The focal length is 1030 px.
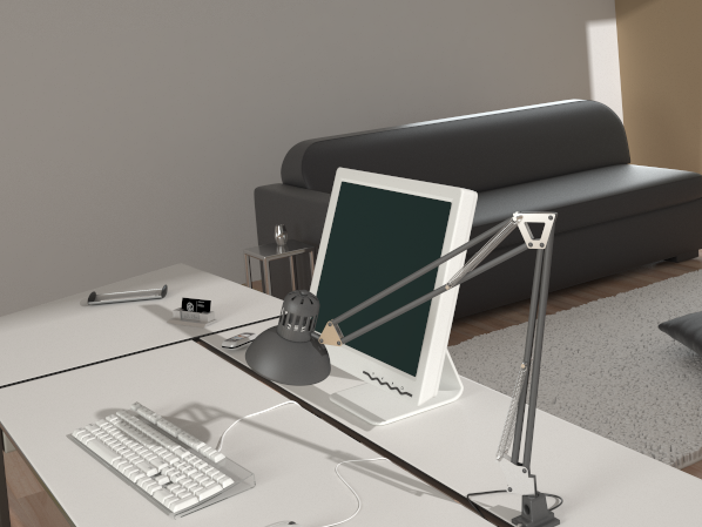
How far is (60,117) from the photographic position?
5344 mm

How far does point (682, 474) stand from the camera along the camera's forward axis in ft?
5.45

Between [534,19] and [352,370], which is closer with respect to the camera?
[352,370]

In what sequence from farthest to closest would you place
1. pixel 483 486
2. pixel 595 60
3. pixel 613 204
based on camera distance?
1. pixel 595 60
2. pixel 613 204
3. pixel 483 486

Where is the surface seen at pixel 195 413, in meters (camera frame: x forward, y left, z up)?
(2.15, 0.30, -0.29)

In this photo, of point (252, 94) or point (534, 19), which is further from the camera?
point (534, 19)

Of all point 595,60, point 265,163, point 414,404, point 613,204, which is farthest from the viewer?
point 595,60

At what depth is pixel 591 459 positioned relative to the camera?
68.9 inches

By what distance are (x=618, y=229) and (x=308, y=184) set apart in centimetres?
157

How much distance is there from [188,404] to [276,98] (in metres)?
3.89

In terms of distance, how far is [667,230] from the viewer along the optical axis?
5.34 meters

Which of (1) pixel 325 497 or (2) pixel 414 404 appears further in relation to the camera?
(2) pixel 414 404

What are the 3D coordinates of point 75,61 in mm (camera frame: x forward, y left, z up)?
(5325, 1414, 1031)

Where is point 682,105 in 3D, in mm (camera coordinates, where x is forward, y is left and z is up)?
(6721, -2216, 1035)

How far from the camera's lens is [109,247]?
5590mm

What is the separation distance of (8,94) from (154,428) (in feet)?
11.9

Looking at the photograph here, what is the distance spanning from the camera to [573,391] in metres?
3.83

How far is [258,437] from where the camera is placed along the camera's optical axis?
6.56 feet

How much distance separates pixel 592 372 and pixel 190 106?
108 inches

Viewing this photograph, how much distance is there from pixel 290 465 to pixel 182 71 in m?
4.07

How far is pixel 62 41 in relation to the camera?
527cm

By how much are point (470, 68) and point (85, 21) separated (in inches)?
96.7

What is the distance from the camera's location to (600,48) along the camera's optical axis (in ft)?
23.1
